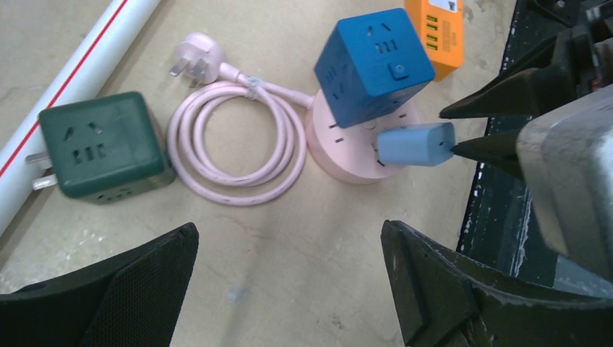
Q: Answer right or left: which side of the light blue plug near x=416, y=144 is the gripper on in the image?
A: left
Q: Going from the light blue plug near x=416, y=144 to the blue cube socket near x=373, y=66, what are the camera-frame left/right, up/down and forward/back distances?
A: left: 31 mm, up: 51 mm and back: 9 mm
